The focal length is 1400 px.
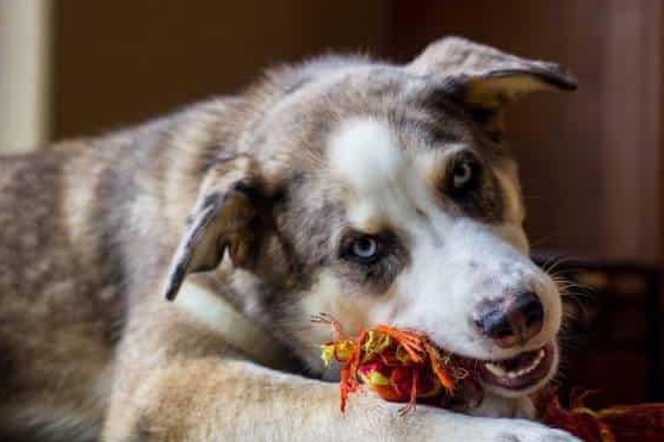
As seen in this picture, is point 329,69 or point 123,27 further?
point 123,27

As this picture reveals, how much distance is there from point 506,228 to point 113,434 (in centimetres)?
78

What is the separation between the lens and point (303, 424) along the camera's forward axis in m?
2.20

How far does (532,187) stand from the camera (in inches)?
161

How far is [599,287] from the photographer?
3.79m

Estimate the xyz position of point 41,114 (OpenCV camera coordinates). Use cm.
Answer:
(-74, -27, 358)

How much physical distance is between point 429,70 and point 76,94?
1417 mm

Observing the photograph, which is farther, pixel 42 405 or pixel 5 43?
pixel 5 43

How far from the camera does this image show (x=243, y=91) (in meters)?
2.83

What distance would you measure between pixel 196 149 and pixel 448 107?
1.77 feet

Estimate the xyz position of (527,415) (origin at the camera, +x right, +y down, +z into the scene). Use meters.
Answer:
(0.30, 0.30, 2.15)

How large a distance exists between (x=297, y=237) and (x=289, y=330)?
0.56 ft

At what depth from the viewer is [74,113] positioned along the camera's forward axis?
3.67 meters

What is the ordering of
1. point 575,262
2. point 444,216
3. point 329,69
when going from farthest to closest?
point 575,262, point 329,69, point 444,216

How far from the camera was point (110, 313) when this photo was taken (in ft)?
8.89

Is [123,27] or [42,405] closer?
[42,405]

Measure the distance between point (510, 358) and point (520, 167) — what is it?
6.93ft

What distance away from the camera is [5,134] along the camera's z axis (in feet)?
11.9

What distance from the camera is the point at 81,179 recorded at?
2.86 meters

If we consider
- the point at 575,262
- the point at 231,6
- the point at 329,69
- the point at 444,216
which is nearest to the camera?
the point at 444,216

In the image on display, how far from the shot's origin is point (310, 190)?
2.32 meters

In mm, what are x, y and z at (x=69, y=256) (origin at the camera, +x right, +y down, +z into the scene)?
(-517, 70, 2777)

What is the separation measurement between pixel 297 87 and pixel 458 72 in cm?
34
